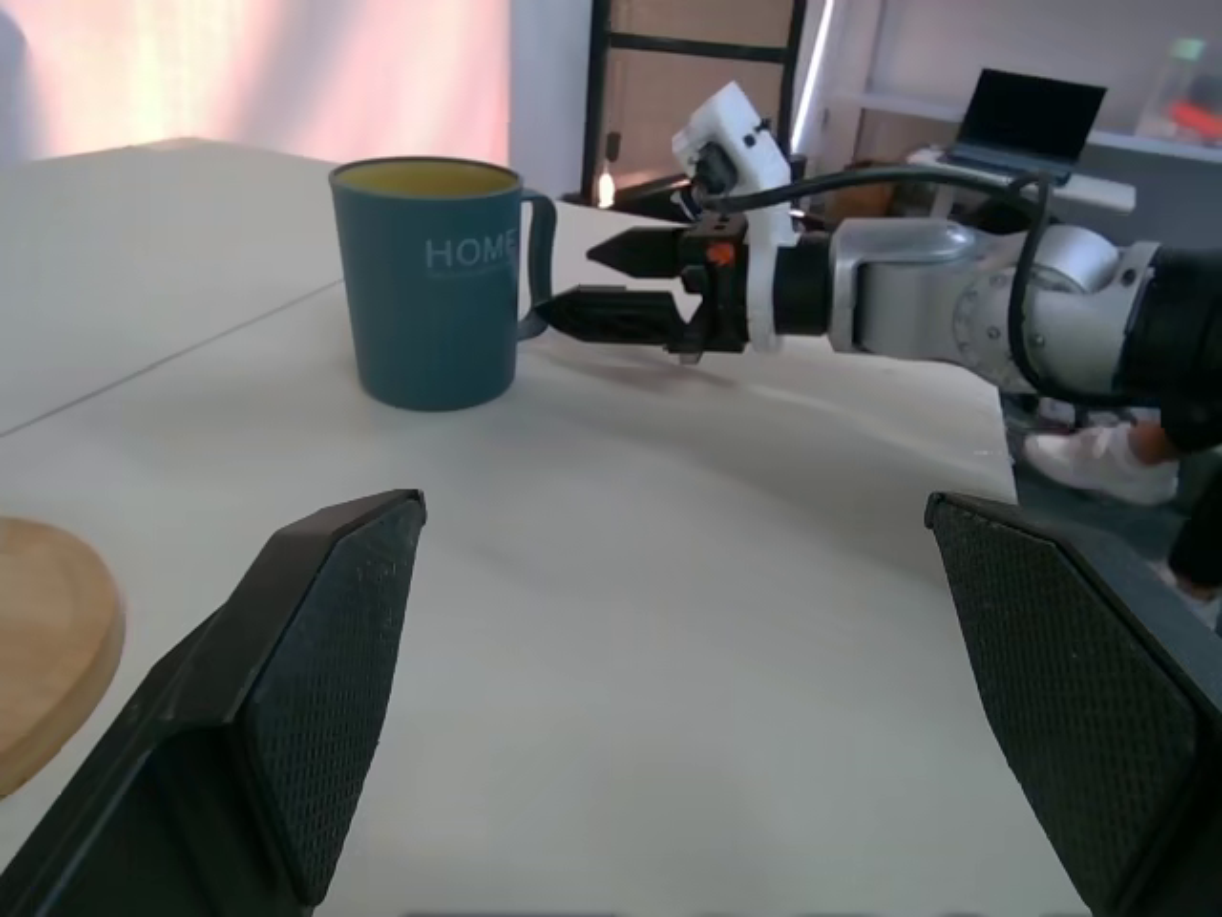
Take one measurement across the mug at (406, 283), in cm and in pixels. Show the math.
True size ≈ 7.6 cm
Endpoints: (344, 283), (516, 283)
Size in pixels = 516 − 344 = 172 px
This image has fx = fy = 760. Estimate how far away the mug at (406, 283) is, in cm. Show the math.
Depth = focal length × true size / size in pixels = 760 × 7.6 / 172 = 33.6 cm
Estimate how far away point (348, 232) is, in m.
0.32
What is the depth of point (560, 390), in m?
0.38
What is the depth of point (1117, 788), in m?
0.07
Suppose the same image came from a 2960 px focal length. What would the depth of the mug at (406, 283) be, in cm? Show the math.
Depth = focal length × true size / size in pixels = 2960 × 7.6 / 172 = 130.8 cm
